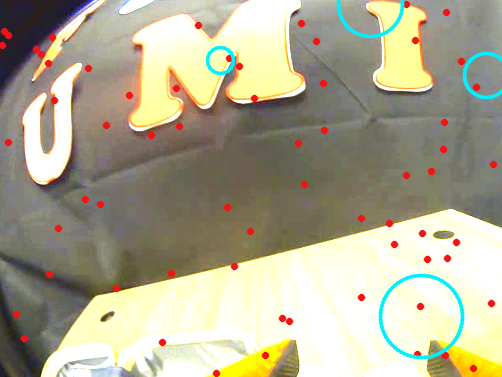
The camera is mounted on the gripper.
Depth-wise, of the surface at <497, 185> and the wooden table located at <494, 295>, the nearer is the wooden table located at <494, 295>.
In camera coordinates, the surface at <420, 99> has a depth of 0.52 meters.
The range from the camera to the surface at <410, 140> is 0.55 meters.
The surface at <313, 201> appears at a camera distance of 0.60 meters.
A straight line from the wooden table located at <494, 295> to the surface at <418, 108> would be 0.51 meters long.
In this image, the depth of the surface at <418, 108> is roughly 0.53 meters.
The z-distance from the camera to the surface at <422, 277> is 0.36 meters.
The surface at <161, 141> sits 0.58 meters from the camera.
